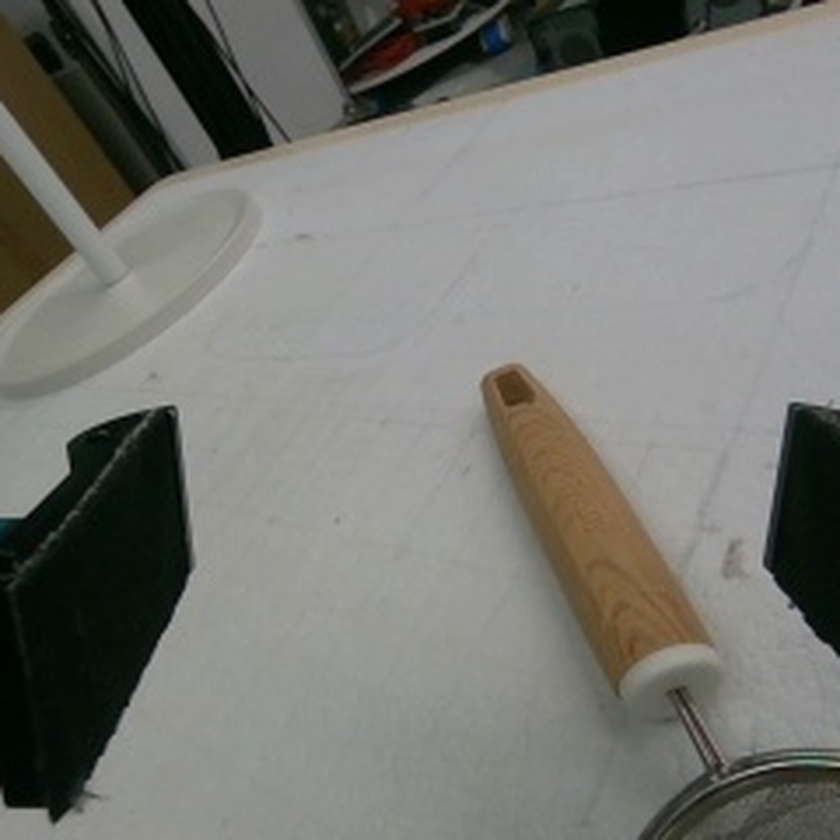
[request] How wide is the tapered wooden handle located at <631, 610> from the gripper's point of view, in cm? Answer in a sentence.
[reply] A grasp on the tapered wooden handle located at <631, 610> requires a jaw opening of about 2.1 centimetres.
